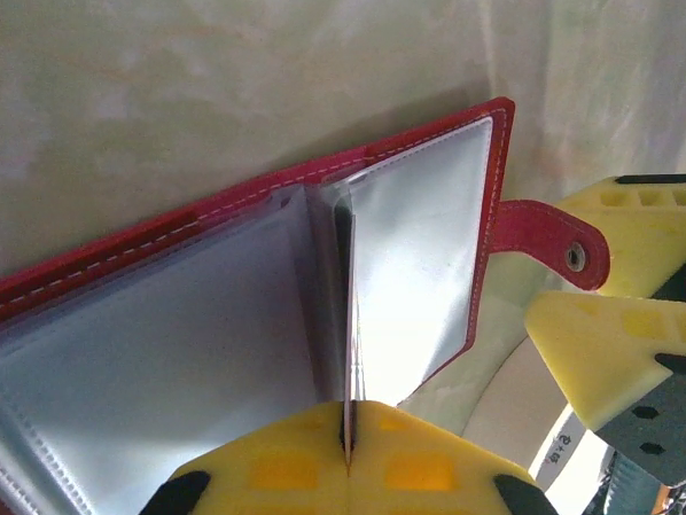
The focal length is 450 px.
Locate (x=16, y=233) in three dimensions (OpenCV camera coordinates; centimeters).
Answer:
(-5.1, -0.4, 6.9)

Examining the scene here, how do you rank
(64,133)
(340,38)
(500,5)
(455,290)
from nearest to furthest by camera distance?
(64,133)
(340,38)
(500,5)
(455,290)

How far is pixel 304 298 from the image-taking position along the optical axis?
0.11 m

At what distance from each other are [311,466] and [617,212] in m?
0.15

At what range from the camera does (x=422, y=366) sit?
0.523ft

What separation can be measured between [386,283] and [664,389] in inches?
3.04

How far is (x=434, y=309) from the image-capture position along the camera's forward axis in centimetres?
14.7

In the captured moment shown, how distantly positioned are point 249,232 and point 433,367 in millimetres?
102

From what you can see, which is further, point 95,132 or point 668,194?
point 668,194

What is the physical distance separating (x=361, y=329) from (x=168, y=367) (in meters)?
0.06

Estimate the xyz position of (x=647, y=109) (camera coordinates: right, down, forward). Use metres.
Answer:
(0.166, -0.081, 0.242)

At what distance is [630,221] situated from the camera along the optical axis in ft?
0.53

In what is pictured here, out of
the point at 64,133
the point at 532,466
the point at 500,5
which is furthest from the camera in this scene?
the point at 532,466

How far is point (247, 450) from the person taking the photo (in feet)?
0.23

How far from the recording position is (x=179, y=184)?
0.276 feet

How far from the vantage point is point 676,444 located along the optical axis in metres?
0.13

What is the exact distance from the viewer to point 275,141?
0.10m

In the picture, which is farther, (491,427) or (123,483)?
(491,427)

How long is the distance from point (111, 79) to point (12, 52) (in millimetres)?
13

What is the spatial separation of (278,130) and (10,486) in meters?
0.08

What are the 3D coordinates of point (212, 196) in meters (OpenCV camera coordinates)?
(-0.026, -0.012, 0.089)

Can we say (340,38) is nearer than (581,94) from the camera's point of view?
Yes

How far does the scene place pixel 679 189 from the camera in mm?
163
